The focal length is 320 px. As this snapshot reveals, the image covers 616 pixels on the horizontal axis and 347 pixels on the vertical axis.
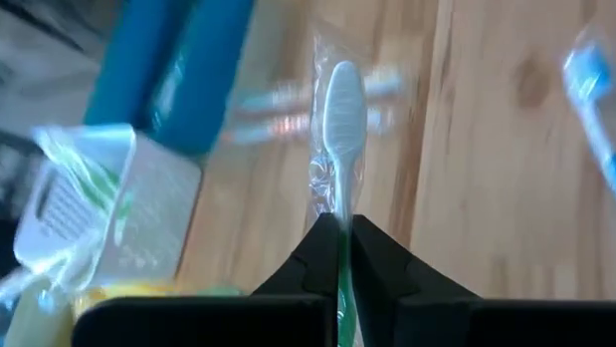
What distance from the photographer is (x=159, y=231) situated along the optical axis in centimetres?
30.8

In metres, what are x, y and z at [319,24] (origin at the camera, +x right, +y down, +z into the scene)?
(0.012, -0.148, 0.322)

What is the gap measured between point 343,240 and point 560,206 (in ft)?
0.519

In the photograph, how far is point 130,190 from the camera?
0.278 metres

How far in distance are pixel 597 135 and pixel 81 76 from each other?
368.8 cm

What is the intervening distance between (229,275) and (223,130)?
0.507 feet

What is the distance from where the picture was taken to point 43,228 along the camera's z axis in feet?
1.225

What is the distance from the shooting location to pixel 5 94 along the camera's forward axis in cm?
382.7

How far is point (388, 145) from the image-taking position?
245mm

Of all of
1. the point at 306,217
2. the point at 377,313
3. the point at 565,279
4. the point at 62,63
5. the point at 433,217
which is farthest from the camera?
the point at 62,63

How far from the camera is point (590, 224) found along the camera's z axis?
0.169 m

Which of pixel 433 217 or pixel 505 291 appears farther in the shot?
pixel 433 217

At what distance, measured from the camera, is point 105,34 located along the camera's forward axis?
291.7cm

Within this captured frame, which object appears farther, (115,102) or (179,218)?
(115,102)

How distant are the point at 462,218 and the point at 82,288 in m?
0.289

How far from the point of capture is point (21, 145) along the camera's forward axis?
2507mm

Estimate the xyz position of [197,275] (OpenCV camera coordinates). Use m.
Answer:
(-0.107, 0.099, 0.310)
